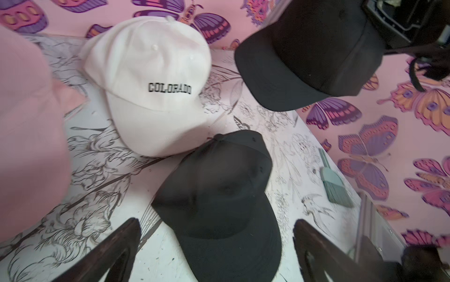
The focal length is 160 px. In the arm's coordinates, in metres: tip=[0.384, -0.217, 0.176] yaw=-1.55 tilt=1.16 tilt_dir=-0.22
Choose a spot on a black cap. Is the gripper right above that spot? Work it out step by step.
Black cap: pixel (211, 203)
Going straight down, the gripper lands at: (156, 245)
Gap right in the picture ≈ 0.038 m
Gap up in the picture ≈ 0.037 m
Picture right, in the arm's axes = (cos(yaw), sin(yaw)) = (cos(-1.55), sin(-1.55)) = (0.021, -1.000)
Picture up, in the arm's axes = (-sin(yaw), cos(yaw)) = (1.000, 0.021)
Move = gap right × picture right + gap up × picture up = 0.038 × (0.021, -1.000) + 0.037 × (1.000, 0.021) = (0.038, -0.037) m
Goal = tip + move = (0.384, -0.217) + (0.038, -0.037) = (0.422, -0.254) m
Length of the move = √(0.038² + (-0.037)²) = 0.053 m
Lined up (within 0.02 m)? 0.053 ≥ 0.02, so no
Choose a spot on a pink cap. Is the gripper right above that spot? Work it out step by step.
Pink cap: pixel (35, 161)
Going straight down, the gripper lands at: (156, 245)
Gap right in the picture ≈ -0.149 m
Gap up in the picture ≈ 0.063 m
Picture right, in the arm's axes = (cos(yaw), sin(yaw)) = (cos(-1.55), sin(-1.55)) = (0.021, -1.000)
Picture up, in the arm's axes = (-sin(yaw), cos(yaw)) = (1.000, 0.021)
Move = gap right × picture right + gap up × picture up = -0.149 × (0.021, -1.000) + 0.063 × (1.000, 0.021) = (0.060, 0.150) m
Goal = tip + move = (0.384, -0.217) + (0.060, 0.150) = (0.444, -0.067) m
Length of the move = √(0.060² + 0.150²) = 0.162 m
Lined up (within 0.02 m)? 0.162 ≥ 0.02, so no
